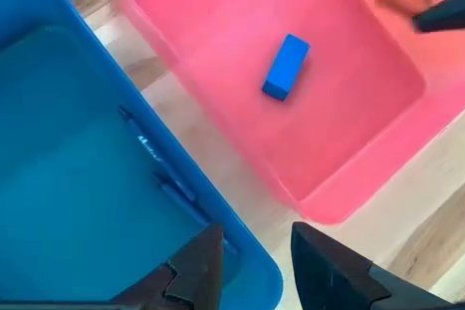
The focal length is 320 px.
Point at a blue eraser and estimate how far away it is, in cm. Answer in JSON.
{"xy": [289, 59], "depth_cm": 24.9}
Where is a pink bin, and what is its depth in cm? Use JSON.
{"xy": [391, 80], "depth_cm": 26.9}
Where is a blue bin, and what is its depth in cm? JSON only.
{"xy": [48, 220], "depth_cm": 22.7}
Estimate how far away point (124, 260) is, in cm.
23.2
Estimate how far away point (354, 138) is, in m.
0.261
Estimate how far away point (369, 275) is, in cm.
7.0
